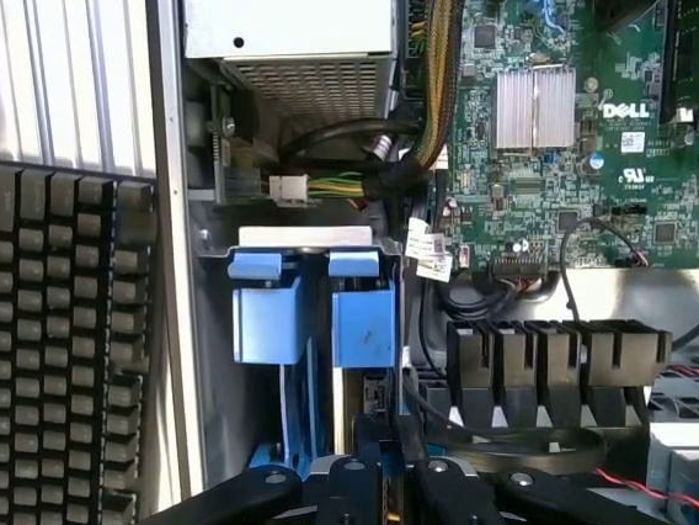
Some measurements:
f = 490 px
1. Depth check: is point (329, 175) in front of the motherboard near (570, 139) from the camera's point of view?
yes
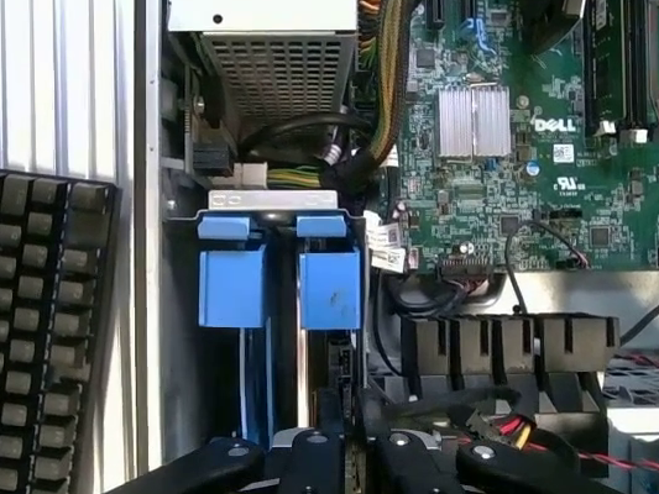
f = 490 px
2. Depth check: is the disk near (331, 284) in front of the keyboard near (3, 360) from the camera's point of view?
yes
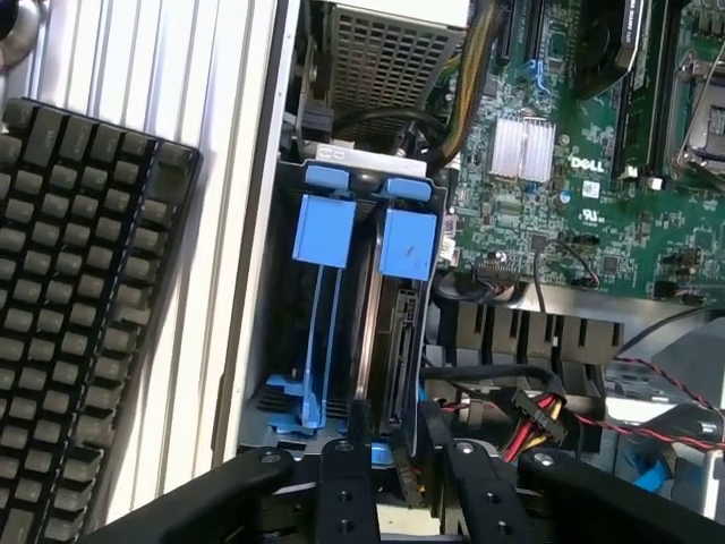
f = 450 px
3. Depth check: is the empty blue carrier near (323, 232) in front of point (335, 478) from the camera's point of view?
no
